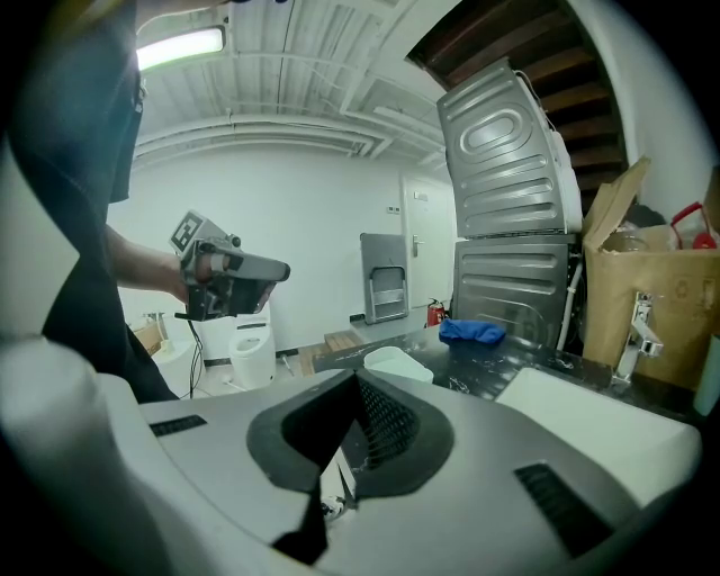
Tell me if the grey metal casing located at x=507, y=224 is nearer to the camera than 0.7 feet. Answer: no
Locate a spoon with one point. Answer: not visible
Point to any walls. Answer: x=294, y=190
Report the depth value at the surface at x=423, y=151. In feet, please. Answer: 7 feet
